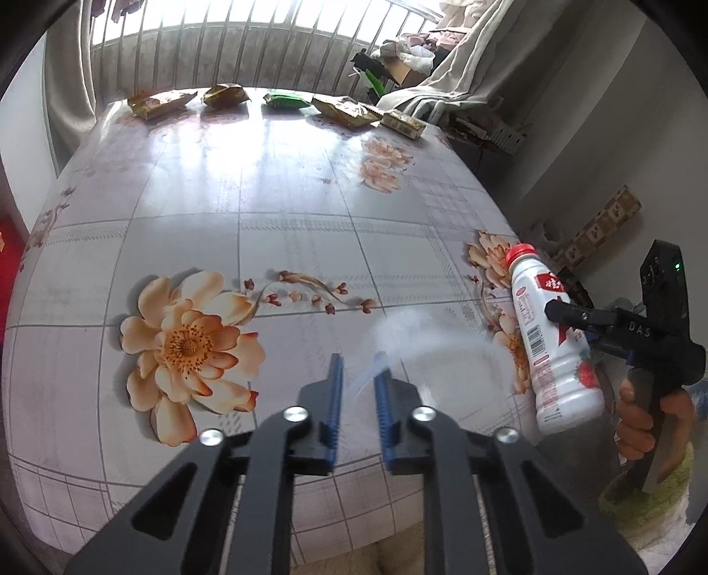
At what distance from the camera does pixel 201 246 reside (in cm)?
17.7

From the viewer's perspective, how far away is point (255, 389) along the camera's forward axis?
14.2 centimetres

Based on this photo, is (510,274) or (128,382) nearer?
(128,382)

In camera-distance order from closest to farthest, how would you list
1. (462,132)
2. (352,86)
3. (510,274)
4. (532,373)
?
(532,373) < (510,274) < (462,132) < (352,86)

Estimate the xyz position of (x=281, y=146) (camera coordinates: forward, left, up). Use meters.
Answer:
(0.282, 0.087, 0.183)

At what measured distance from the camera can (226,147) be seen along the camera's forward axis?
252mm

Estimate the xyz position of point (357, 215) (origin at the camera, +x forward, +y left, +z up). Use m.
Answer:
(0.253, -0.004, 0.080)

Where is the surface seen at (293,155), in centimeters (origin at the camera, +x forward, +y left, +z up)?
(27.8, 7.0, 16.5)

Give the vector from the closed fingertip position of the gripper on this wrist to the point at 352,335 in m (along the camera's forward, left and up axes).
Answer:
(0.052, 0.000, 0.010)

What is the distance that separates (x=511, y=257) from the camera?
271 mm

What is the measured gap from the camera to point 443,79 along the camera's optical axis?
865 millimetres

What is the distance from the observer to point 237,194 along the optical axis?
0.712ft

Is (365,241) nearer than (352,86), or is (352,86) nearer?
(365,241)

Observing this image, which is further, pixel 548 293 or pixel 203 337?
pixel 548 293

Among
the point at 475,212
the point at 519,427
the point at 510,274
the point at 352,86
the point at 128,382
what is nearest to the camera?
the point at 128,382

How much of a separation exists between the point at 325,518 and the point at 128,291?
188 millimetres

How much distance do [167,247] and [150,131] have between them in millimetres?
233

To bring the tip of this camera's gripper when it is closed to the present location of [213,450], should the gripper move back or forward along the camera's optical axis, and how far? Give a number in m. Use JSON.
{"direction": "back", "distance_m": 0.072}

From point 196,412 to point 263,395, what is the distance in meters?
0.04

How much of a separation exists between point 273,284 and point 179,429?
4.47 inches

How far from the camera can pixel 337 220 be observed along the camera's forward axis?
239 mm

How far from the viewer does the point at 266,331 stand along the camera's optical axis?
0.535 ft

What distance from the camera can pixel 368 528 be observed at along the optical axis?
0.12 m

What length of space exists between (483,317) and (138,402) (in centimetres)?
27.9

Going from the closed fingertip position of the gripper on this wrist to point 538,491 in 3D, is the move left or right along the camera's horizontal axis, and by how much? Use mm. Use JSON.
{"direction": "right", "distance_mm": 47}

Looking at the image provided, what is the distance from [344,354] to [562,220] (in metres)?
1.86

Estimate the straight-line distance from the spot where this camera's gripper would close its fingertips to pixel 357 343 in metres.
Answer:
0.05
